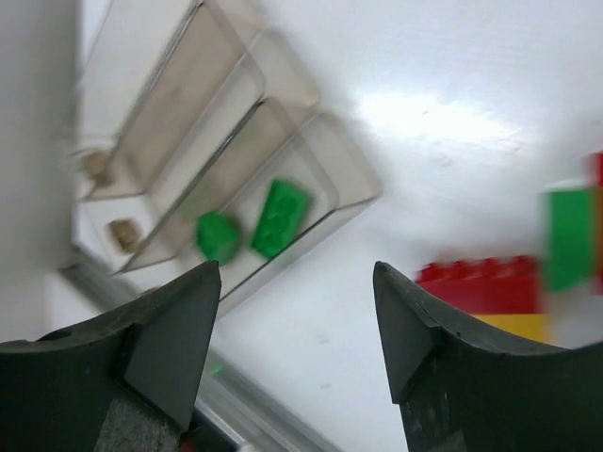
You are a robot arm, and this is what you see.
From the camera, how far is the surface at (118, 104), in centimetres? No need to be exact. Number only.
37
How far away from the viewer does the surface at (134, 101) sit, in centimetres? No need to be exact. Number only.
37
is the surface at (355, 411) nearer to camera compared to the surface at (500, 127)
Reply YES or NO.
NO
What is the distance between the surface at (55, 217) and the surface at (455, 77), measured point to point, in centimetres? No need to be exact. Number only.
55
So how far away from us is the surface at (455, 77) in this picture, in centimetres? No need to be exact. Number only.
21
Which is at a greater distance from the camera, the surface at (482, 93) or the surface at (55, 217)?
surface at (55, 217)
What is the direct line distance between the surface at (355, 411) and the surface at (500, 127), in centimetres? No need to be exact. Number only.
22
